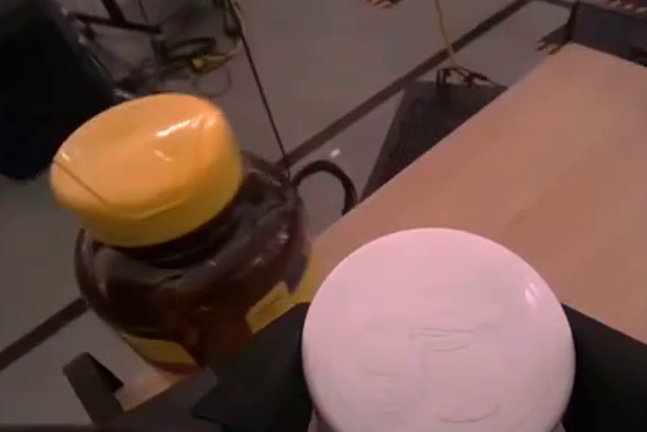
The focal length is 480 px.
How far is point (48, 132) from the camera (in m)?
2.02
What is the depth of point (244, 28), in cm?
263.2
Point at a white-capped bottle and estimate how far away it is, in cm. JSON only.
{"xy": [437, 342], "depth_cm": 8.7}
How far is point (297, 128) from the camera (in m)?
2.03
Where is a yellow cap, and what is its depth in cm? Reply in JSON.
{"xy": [183, 226], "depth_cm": 13.0}
